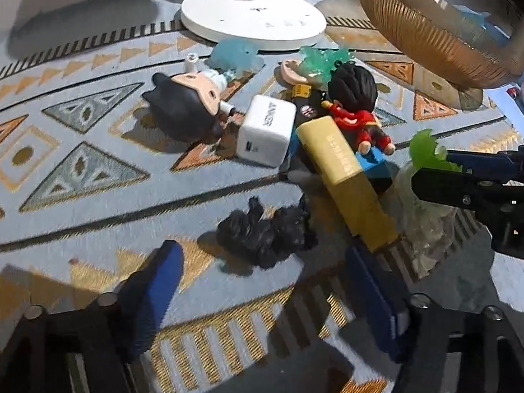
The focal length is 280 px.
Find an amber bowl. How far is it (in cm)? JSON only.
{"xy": [424, 26], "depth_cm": 20.6}
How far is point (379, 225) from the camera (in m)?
0.132
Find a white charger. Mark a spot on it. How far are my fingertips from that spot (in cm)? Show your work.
Where the fingertips would meet: at (262, 244), depth ≈ 13.1 cm
White charger: at (266, 130), depth ≈ 14.0 cm
Forward = object depth − fingertip depth = 14.0 − 13.1 = 0.9 cm
Right of the fingertips ≈ 0.2 cm
Down from the fingertips ≈ -5.6 cm
Straight-line distance = √(forward² + right² + down²) = √(0.9² + 0.2² + (-5.6)²) = 5.7 cm
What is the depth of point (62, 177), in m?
0.132
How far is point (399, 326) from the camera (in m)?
0.064
